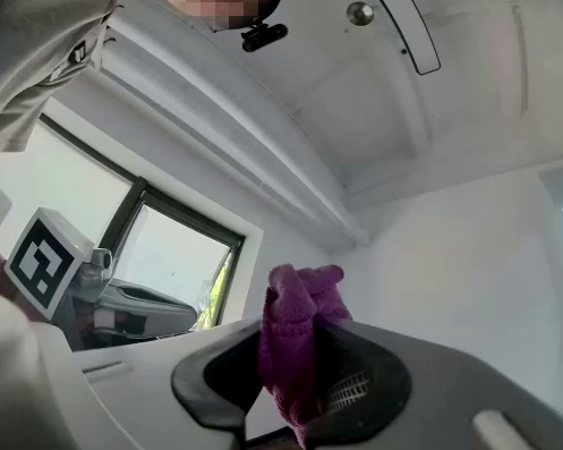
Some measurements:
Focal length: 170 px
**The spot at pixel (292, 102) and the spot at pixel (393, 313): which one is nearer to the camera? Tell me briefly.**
The spot at pixel (393, 313) is the nearer one.

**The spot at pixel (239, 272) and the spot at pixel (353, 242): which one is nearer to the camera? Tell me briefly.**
The spot at pixel (239, 272) is the nearer one.

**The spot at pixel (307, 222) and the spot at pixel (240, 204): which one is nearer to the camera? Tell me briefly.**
The spot at pixel (240, 204) is the nearer one.

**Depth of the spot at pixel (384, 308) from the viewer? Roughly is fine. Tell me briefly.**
Close to 1.3 meters.

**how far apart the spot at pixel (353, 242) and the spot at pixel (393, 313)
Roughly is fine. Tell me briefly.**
Somewhere around 0.8 meters.

